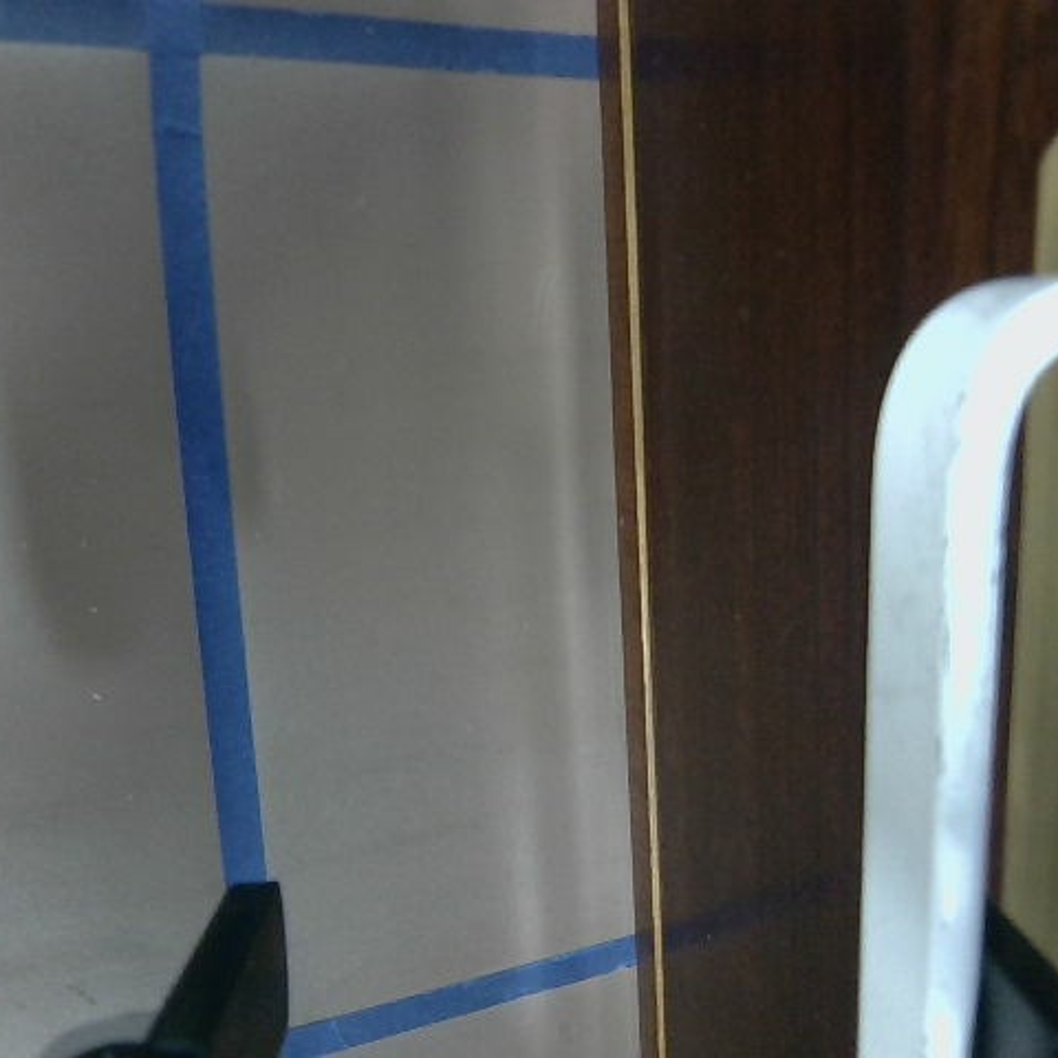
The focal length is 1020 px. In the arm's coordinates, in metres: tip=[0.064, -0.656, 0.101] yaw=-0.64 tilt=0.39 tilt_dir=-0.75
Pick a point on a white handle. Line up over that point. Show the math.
White handle: pixel (970, 364)
Where the gripper would land: (403, 705)
Error right in the image ≈ 0.030 m
Error up in the image ≈ 0.081 m
Image right, in the arm's axes = (cos(yaw), sin(yaw)) = (cos(-0.64), sin(-0.64)) = (0.802, -0.597)
Image up, in the arm's axes = (-sin(yaw), cos(yaw)) = (0.597, 0.802)
Move = error right × image right + error up × image up = 0.030 × (0.802, -0.597) + 0.081 × (0.597, 0.802) = (0.072, 0.047) m
Target = tip + move = (0.064, -0.656) + (0.072, 0.047) = (0.136, -0.609) m
Distance to move = √(0.072² + 0.047²) = 0.086 m
Lined up already (within 0.02 m)? 0.086 ≥ 0.02, so no
